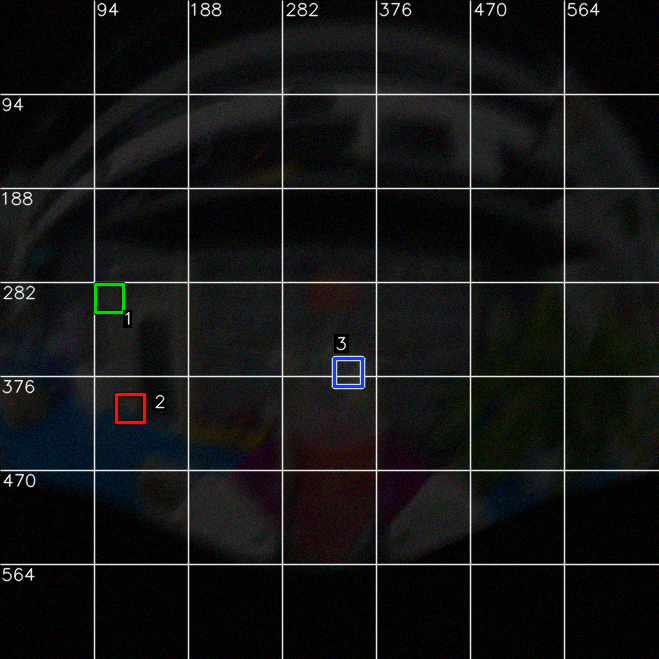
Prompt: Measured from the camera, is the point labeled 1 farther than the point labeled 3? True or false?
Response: True.

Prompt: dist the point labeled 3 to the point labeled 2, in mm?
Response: About 622 mm.

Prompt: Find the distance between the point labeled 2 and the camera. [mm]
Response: About 461 mm.

